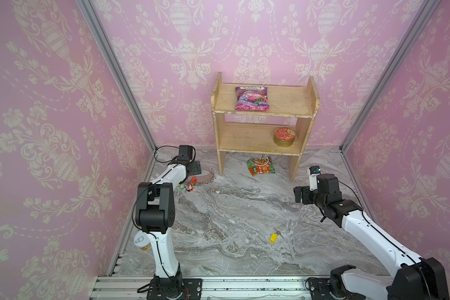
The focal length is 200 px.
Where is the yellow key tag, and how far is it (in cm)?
(273, 237), 87.7 cm
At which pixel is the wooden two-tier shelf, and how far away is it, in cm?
(295, 107), 78.1 cm
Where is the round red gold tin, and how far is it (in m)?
(283, 137), 0.929 m
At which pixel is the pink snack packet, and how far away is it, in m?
(251, 98), 0.769 m
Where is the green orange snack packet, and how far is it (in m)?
(256, 165), 1.128 m
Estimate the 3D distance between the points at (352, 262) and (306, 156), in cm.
60.2
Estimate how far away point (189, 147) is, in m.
0.846
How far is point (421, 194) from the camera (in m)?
0.752
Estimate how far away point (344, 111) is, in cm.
107.1
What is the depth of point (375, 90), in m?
0.953
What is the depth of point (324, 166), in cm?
114.6
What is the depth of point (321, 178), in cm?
65.4
